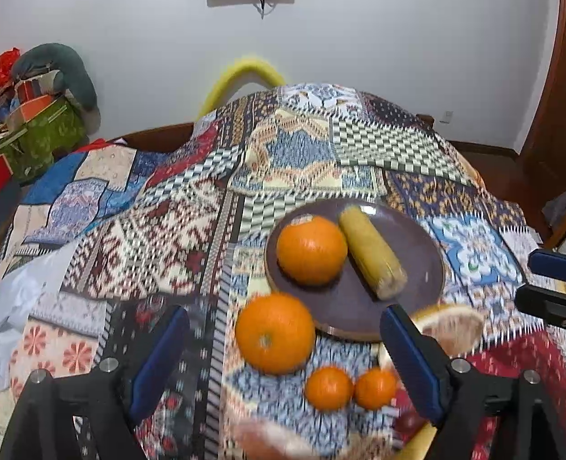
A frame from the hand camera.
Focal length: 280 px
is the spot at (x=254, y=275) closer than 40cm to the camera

Yes.

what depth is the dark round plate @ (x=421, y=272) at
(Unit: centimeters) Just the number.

27

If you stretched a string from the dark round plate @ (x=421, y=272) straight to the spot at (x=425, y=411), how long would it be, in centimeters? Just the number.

24

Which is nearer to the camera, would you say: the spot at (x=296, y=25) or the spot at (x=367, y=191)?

spot at (x=367, y=191)

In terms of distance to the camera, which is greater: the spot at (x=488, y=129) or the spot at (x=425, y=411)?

spot at (x=488, y=129)

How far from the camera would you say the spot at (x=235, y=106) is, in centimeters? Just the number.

67

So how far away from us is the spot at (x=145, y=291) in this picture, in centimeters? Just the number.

26

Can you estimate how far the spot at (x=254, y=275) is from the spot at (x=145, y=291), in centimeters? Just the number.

12

